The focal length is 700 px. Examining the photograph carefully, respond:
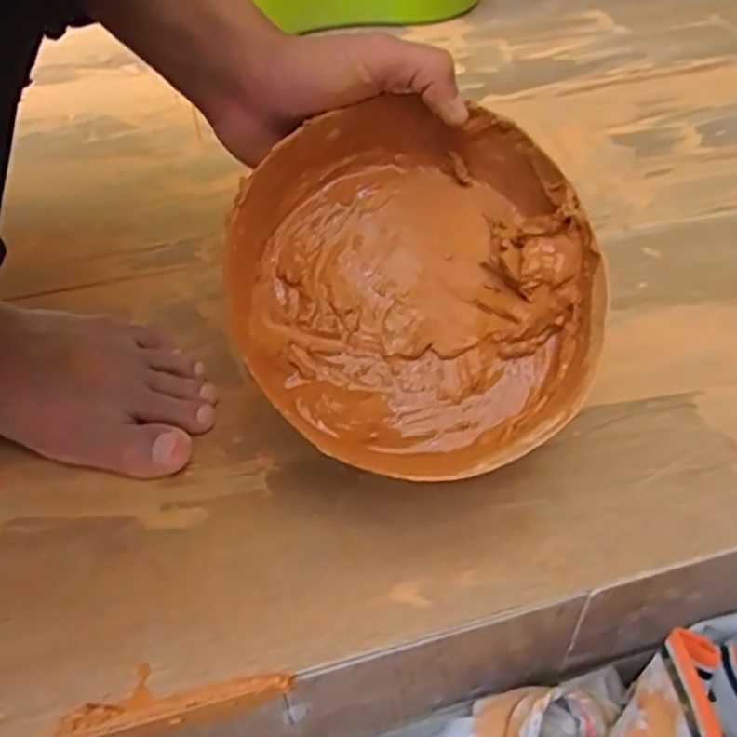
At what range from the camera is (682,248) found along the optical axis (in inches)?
20.39

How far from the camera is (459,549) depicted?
351 millimetres

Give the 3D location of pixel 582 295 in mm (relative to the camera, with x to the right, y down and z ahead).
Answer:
(106, -36, 350)

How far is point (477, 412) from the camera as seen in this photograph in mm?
358

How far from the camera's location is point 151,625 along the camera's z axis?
32.6 centimetres

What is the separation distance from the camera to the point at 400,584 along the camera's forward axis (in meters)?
0.34

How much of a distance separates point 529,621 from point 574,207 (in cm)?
20.0

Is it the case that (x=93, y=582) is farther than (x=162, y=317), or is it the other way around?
(x=162, y=317)

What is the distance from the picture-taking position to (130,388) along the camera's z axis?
39.8 cm

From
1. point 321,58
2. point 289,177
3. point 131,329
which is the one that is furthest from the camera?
point 131,329

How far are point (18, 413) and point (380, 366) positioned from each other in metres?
0.19

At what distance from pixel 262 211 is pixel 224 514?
15.6cm

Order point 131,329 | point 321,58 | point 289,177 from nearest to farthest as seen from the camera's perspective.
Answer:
1. point 321,58
2. point 289,177
3. point 131,329

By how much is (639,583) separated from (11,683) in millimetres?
295

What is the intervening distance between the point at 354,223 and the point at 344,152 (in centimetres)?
3.7

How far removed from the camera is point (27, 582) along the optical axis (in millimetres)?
343

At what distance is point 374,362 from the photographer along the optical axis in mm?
362

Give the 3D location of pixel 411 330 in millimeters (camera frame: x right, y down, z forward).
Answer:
(22, -20, 365)

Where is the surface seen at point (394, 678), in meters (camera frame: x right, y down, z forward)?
(0.012, 0.148, 0.337)

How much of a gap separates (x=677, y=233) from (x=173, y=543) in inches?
16.55

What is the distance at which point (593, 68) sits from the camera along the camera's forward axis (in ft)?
2.47

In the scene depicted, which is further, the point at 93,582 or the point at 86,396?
the point at 86,396
